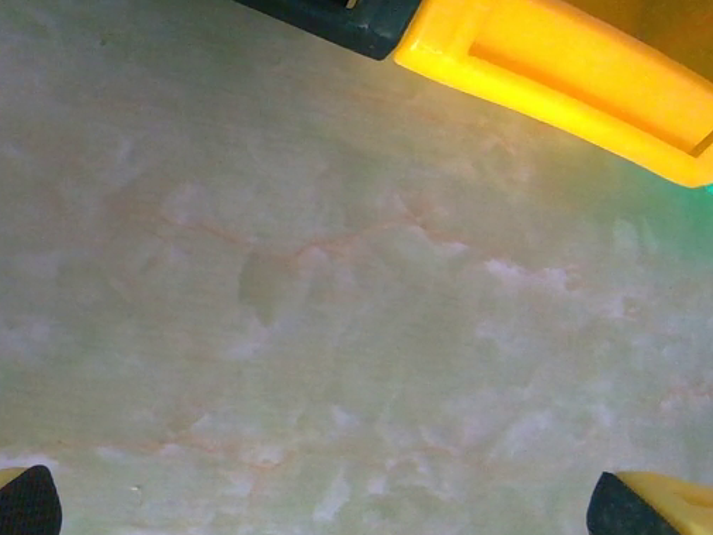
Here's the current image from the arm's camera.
wrist image vertical delta from the gripper axis to the bins @ column 572, row 51: 57 millimeters up
forward reach from the fingertips to the bins @ column 572, row 51: 91 millimeters
the bins @ column 572, row 51 sideways correction: 65 millimeters to the right
